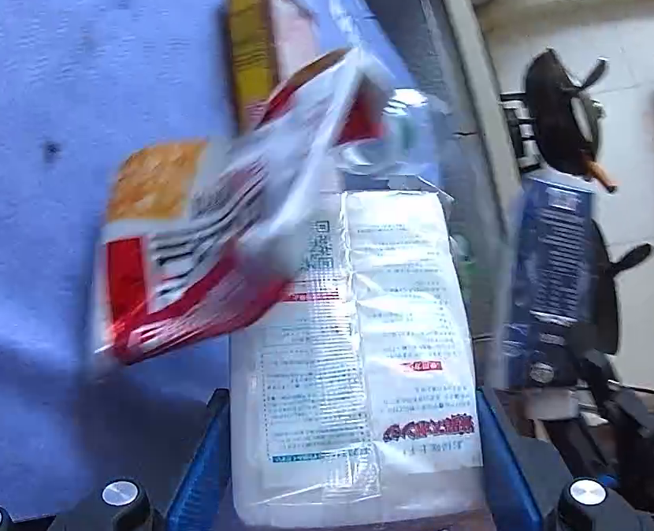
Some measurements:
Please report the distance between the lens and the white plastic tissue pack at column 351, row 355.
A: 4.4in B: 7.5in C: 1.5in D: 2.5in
A
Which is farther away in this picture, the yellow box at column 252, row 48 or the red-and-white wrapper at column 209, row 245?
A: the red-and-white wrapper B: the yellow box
B
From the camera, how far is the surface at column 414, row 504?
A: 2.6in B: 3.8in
B
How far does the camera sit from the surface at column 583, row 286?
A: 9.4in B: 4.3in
A
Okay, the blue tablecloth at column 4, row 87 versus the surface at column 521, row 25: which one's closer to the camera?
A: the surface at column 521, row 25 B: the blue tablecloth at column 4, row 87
B
